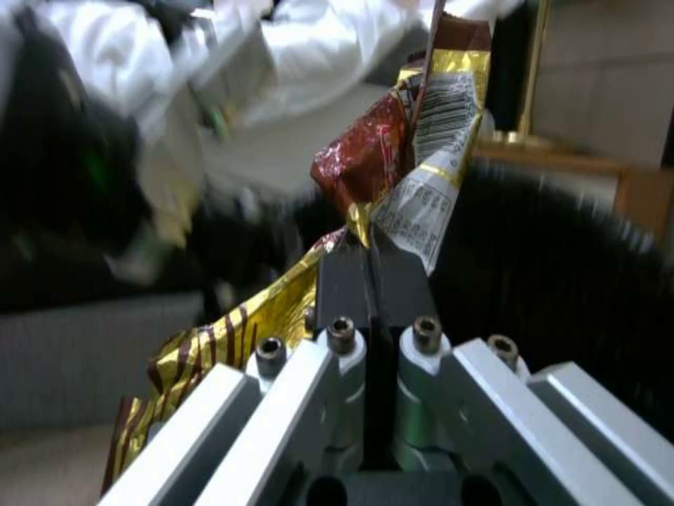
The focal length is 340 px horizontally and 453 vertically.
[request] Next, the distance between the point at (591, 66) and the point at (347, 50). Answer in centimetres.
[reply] The distance is about 62.5 cm.
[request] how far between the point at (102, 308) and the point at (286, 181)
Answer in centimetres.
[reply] Looks like 34.3 cm.
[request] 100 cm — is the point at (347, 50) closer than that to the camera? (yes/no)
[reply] yes
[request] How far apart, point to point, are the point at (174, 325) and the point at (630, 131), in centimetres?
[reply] ~101.2 cm
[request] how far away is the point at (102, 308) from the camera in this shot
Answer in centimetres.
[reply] The camera is 54.7 cm from the point at (102, 308).
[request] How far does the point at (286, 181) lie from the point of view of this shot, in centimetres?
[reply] About 64.8 cm from the camera.
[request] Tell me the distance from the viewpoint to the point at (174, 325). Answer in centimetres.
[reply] Estimated at 58.6 cm.
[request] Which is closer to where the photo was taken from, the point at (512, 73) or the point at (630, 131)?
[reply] The point at (630, 131), by the look of it.
